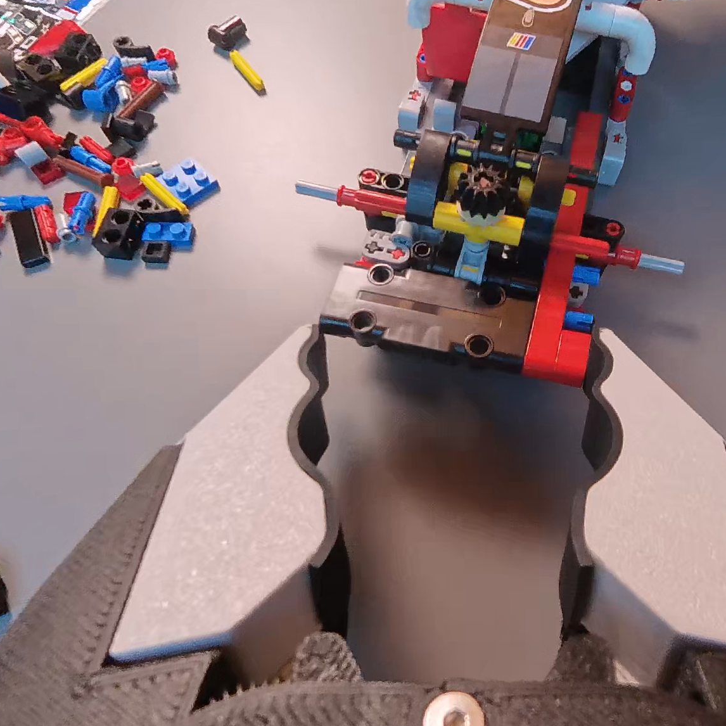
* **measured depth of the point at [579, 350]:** 5 in.
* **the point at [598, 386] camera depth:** 4 in.
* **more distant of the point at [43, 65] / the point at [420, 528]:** The point at [43, 65].
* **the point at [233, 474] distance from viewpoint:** 4 in.
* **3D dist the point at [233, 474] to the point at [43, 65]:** 9 in.
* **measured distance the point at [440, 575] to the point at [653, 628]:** 4 in.
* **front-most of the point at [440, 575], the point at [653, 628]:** The point at [653, 628].
